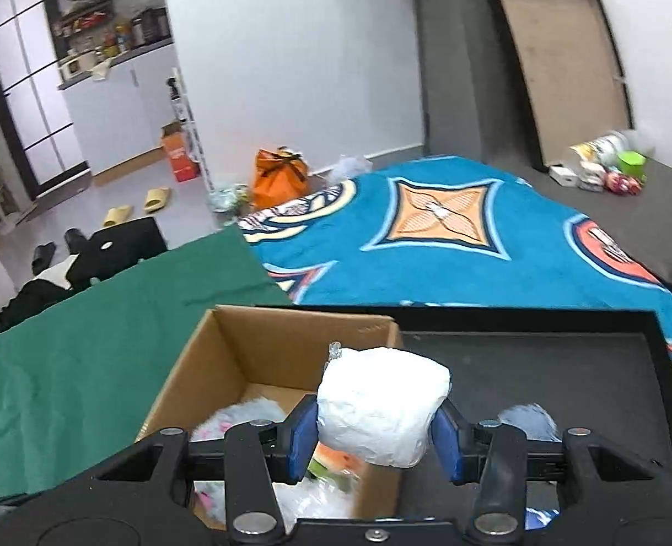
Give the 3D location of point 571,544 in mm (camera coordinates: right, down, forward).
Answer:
(33, 39, 42)

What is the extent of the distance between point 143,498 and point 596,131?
918 mm

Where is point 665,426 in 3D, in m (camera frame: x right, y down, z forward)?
(0.268, 0.122, 0.239)

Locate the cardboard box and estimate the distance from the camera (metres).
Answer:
(277, 347), 0.321 metres

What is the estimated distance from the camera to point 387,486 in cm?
22.6

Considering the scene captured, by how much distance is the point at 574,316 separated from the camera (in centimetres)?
32.2

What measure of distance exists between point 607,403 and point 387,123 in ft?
4.957

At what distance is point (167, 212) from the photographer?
68.95 inches

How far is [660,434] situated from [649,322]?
0.111 meters

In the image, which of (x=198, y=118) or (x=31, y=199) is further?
(x=31, y=199)

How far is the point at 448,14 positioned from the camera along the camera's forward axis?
3.928 ft

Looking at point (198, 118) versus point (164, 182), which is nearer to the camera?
point (198, 118)

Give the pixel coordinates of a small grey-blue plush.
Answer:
(527, 419)

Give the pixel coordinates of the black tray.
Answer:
(575, 373)

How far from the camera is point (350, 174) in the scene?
4.586ft

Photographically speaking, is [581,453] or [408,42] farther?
[408,42]

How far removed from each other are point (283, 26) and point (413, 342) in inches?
52.59

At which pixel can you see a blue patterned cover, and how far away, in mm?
(448, 250), 480 mm

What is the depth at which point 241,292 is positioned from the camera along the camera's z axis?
49.2 centimetres

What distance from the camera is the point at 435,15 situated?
4.165 ft

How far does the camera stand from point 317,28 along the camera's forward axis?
1.307 m
